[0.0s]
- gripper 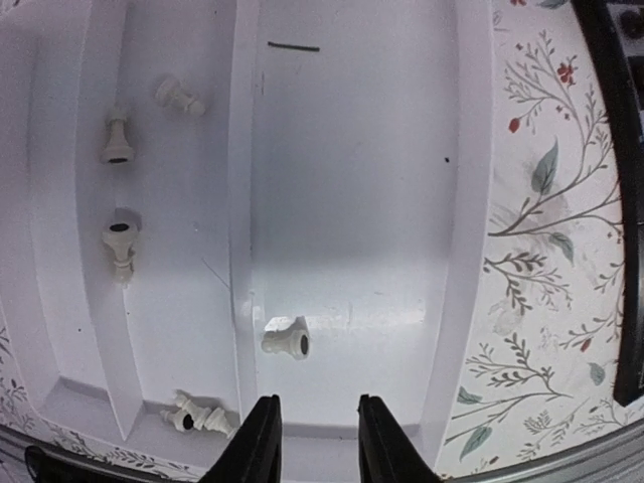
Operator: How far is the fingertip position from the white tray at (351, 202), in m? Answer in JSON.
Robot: {"result_m": 0.095}
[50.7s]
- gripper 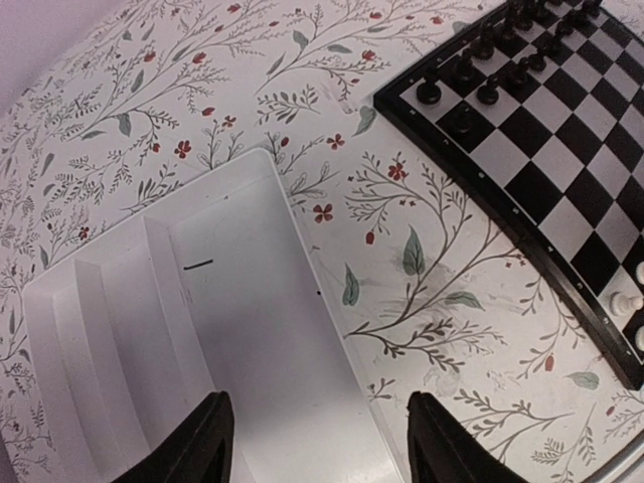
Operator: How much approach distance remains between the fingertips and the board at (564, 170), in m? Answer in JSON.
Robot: {"result_m": 0.128}
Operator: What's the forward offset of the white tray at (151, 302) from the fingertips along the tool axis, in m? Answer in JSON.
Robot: {"result_m": 0.131}
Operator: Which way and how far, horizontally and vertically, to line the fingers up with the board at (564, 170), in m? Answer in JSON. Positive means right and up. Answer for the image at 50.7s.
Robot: {"right_m": 0.164, "up_m": 0.046}
